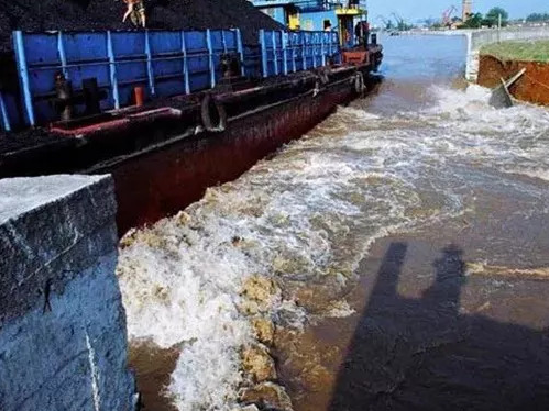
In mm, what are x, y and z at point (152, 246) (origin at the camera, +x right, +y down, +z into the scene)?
(-1758, 579, 7347)

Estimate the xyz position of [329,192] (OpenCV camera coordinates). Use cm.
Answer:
(104, -26, 1006)

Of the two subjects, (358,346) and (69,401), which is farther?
(358,346)

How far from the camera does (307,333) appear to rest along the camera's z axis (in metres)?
5.45

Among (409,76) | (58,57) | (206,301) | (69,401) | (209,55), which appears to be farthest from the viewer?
(409,76)

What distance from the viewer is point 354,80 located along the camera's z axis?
21.8m

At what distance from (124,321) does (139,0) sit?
488 inches

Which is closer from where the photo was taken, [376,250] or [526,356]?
[526,356]

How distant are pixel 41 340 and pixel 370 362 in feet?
11.6

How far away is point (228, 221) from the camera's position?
8407mm

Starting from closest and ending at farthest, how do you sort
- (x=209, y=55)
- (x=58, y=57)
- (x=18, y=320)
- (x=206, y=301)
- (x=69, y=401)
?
(x=18, y=320), (x=69, y=401), (x=206, y=301), (x=58, y=57), (x=209, y=55)

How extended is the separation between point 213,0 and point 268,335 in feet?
54.7

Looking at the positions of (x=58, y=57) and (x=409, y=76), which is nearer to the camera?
(x=58, y=57)

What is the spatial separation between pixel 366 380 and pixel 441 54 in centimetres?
5450

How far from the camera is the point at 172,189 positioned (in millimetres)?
8701

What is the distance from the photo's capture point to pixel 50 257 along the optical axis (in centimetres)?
213

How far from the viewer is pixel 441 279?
655 cm

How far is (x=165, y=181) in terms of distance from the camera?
8488mm

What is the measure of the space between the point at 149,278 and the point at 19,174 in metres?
1.94

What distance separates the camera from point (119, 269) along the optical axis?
6505mm

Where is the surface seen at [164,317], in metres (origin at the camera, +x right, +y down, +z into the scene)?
(-1.21, 1.21, 5.66)

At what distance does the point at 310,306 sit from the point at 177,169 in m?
3.90

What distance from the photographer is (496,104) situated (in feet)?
66.6
